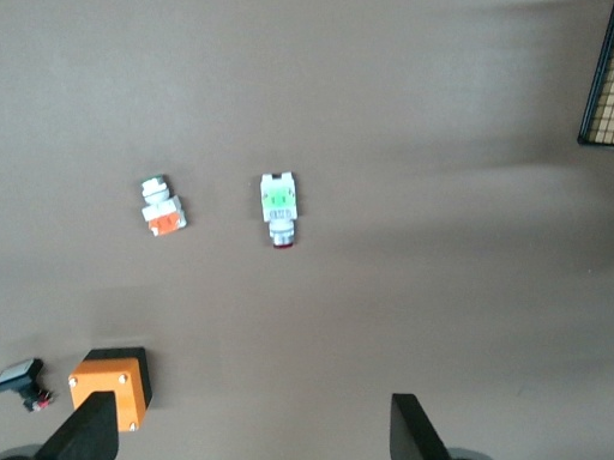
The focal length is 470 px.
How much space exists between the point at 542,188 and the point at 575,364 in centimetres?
24.4

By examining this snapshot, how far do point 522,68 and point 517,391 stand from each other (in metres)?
0.40

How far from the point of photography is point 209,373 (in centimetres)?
58.6

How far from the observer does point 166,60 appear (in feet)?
1.63

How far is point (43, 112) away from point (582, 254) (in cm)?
65.1

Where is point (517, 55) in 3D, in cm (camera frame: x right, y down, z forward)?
(22.9, -19.0, 52.2)

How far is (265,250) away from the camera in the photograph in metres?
0.55

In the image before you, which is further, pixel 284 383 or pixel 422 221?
pixel 284 383

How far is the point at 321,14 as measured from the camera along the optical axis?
49.8 centimetres

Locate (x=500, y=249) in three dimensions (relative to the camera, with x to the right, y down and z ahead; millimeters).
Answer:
(233, 24, 572)

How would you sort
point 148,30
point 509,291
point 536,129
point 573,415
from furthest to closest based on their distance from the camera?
point 573,415 → point 509,291 → point 536,129 → point 148,30

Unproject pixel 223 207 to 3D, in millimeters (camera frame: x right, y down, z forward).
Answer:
(-97, -25, 538)

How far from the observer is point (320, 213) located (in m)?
0.55

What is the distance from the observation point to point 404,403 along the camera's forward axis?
14.0 centimetres

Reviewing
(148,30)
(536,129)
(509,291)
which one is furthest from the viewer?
(509,291)

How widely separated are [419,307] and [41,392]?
0.49 meters

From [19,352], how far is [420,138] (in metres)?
0.56

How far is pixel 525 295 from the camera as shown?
0.59 m

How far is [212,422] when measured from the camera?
0.60 m

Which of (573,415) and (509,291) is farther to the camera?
(573,415)

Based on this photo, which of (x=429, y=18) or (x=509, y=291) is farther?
(x=509, y=291)

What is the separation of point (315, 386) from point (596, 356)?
0.37 meters

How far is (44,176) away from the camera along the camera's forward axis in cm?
51.5
